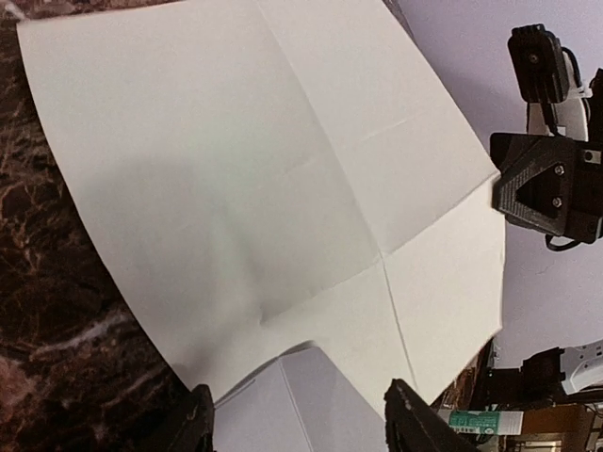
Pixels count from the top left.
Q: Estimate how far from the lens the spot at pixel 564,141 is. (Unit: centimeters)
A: 15.0 centimetres
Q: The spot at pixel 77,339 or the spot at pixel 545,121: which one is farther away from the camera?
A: The spot at pixel 545,121
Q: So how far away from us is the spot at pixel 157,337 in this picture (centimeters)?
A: 9.2 centimetres
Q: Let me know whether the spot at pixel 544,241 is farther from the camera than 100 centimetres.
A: No
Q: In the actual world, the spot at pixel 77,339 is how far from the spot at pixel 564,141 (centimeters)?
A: 26.0 centimetres
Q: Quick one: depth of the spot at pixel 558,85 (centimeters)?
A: 14.6 centimetres
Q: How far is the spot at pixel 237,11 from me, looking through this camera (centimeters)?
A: 13.8 centimetres
